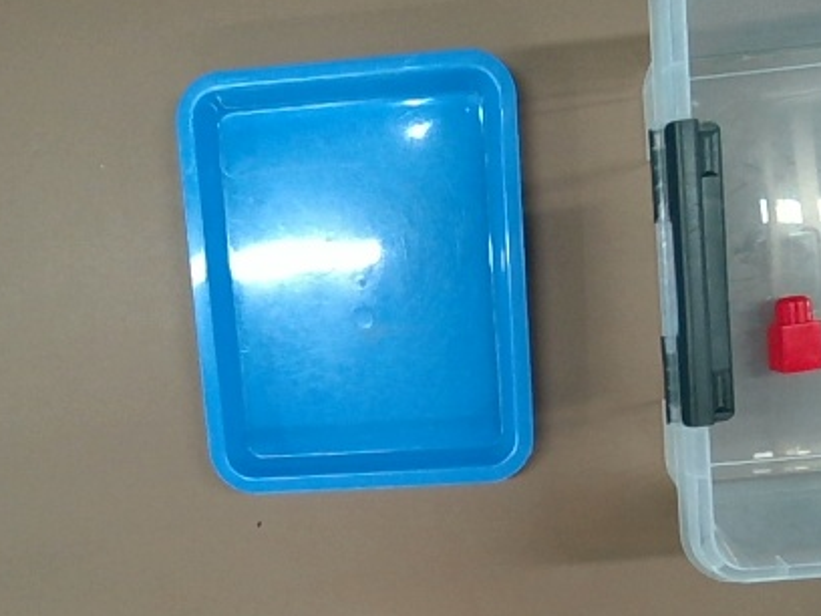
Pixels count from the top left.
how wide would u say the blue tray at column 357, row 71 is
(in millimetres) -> Close to 266 mm.
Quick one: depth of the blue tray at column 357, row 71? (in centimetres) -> Around 59.4 cm.
